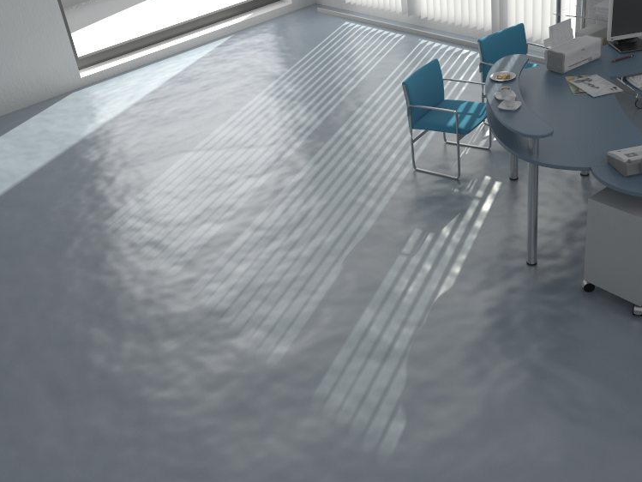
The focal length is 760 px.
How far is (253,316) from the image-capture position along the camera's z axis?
4.55 metres

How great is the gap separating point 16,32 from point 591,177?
590cm

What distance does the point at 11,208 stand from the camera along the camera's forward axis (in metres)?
6.15

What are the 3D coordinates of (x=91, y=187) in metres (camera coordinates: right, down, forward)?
(-1.92, -0.45, 6.29)

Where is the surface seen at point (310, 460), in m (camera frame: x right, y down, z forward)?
(-0.05, 1.02, 3.59)

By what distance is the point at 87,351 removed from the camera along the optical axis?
14.7 ft

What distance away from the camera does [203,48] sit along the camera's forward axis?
905cm

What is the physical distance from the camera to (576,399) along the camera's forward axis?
3.71 meters

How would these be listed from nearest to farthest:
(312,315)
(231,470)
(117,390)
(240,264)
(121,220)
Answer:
(231,470) → (117,390) → (312,315) → (240,264) → (121,220)

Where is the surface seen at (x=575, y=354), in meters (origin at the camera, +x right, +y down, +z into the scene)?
(1.30, 0.58, 3.95)

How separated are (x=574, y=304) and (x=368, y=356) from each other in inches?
46.9

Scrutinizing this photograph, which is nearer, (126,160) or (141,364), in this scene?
(141,364)

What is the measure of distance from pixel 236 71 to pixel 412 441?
5.54m

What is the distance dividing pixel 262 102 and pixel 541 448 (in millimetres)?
4754

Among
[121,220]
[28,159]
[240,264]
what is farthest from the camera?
[28,159]

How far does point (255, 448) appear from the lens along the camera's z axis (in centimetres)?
369

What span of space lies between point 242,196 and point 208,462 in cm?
257

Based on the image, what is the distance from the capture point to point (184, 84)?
8.08 metres

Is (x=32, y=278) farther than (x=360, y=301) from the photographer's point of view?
Yes

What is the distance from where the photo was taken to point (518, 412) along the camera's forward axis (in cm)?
368

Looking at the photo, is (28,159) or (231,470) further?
(28,159)

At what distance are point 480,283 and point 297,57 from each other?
15.0ft

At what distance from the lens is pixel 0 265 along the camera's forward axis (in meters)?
5.42
